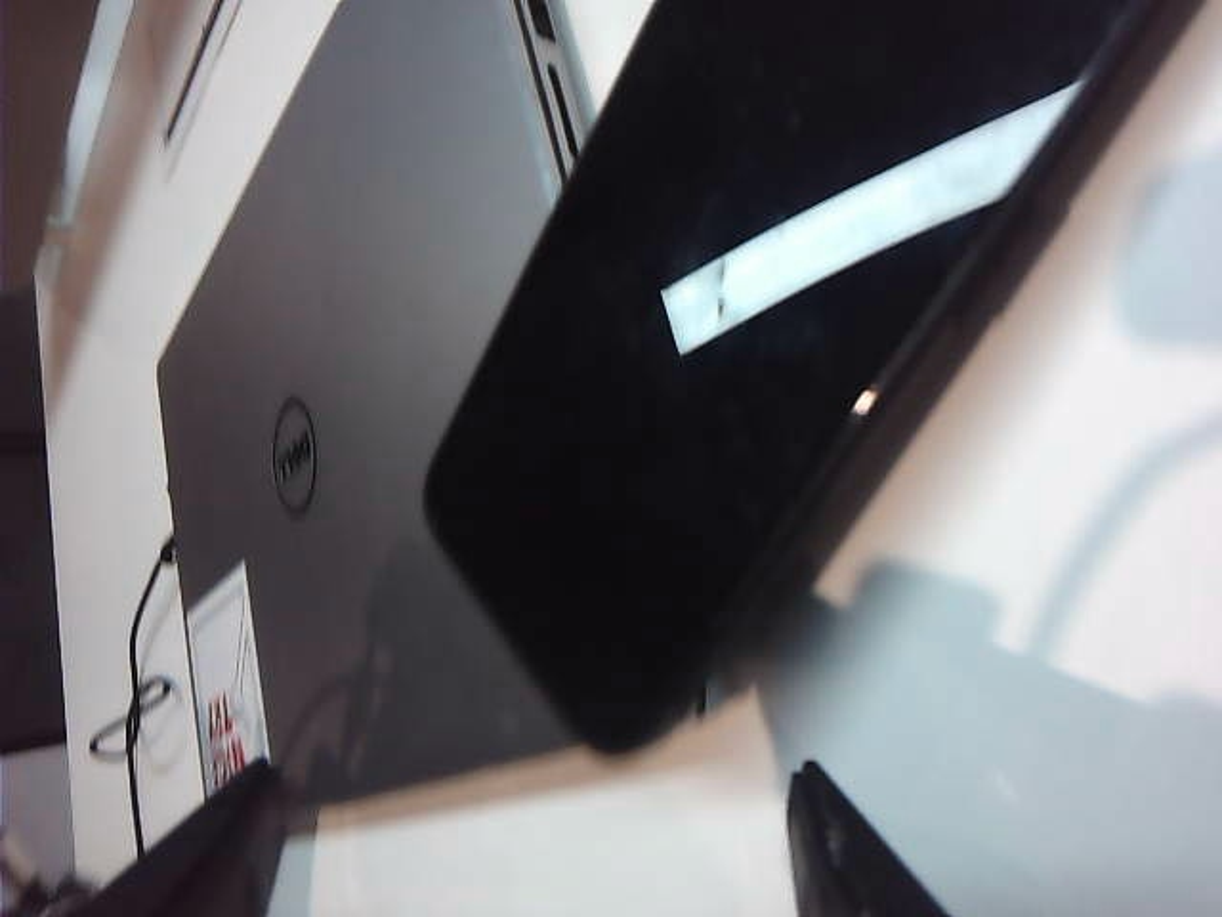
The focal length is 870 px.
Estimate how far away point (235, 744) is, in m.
0.358
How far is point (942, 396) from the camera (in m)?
0.142
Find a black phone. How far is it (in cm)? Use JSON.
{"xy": [812, 186], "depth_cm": 13.9}
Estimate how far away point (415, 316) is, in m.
0.237
